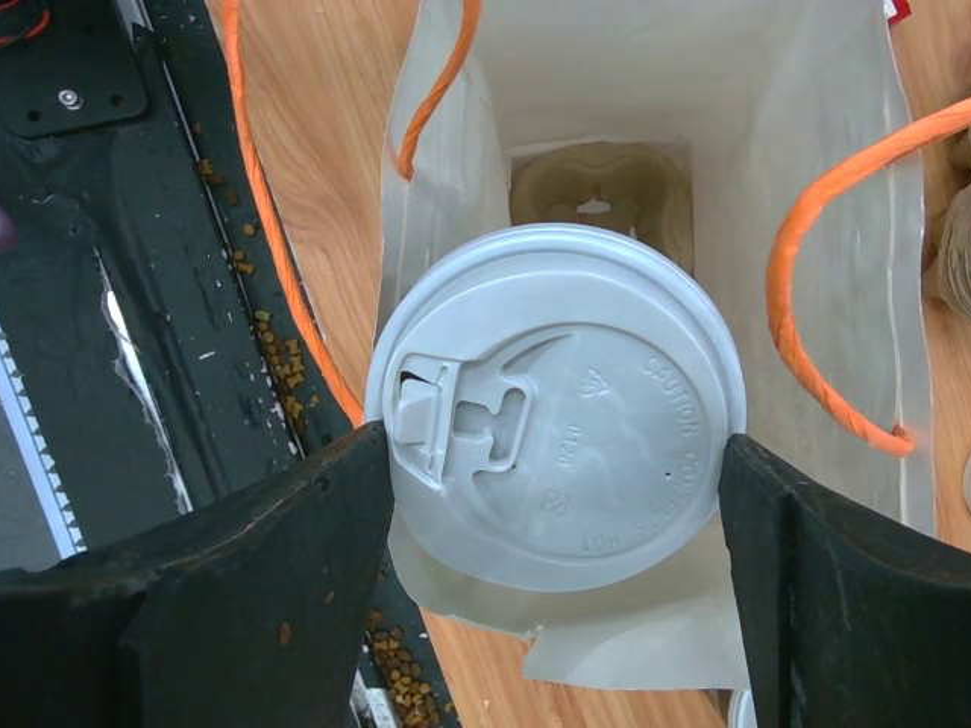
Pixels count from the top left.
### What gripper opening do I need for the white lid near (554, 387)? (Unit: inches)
3

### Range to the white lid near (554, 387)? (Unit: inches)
5

